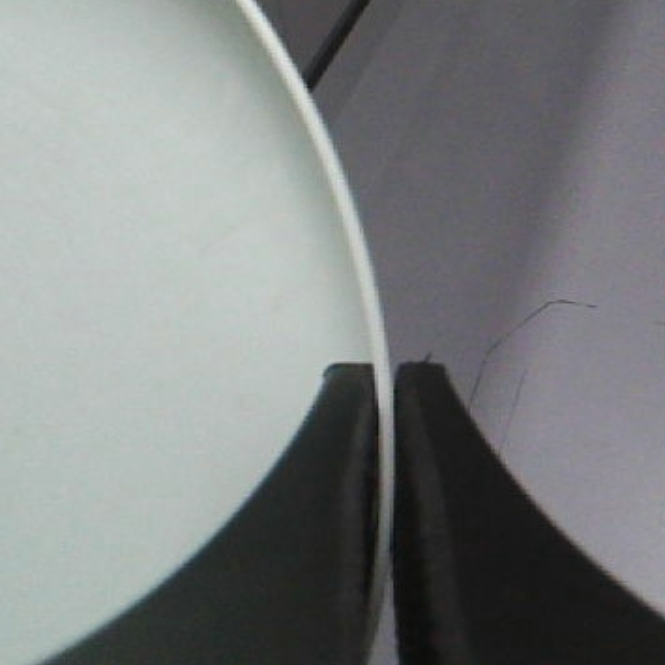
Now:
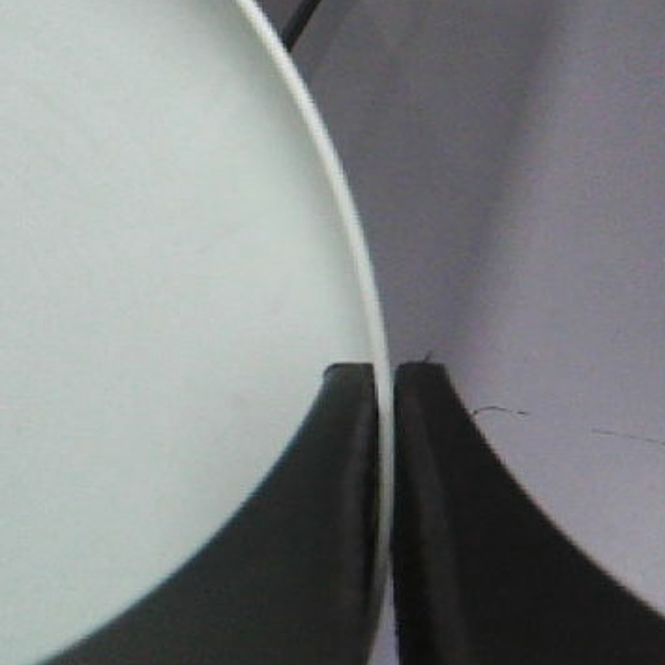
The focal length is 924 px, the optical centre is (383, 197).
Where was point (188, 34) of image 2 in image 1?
moved
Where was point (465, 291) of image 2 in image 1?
[535, 204]
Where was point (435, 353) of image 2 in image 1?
[506, 255]
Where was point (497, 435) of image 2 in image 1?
[563, 324]
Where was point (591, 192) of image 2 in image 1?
[657, 121]
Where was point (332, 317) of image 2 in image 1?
moved
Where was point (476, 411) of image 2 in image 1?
[544, 304]
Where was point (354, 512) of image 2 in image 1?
on the gripper
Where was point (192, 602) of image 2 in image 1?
on the gripper
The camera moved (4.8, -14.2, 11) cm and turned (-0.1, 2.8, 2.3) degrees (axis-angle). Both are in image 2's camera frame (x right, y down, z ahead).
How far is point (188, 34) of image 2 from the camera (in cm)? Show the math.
Same point in image 1: it moved, so can't triangulate
Depth by eye: about 13.6 cm
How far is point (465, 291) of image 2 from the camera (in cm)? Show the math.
Same point in image 1: (535, 204)
Lens distortion: small
Corrected for the turn = (535, 204) rotated by (0.1, -2.8, -2.3) degrees = (489, 197)
Parallax in y = 197 - 291 = -94 px
Pixels from centre = 197 - 197 = 0 px
Depth = (focal length * move down - pixels from centre * move ahead) / parallax = (924 * (-14.2) - 0 * 11) / (-94) = (-13120.8 - 0) / (-94) = -13120.8 / (-94) = 139.6 cm
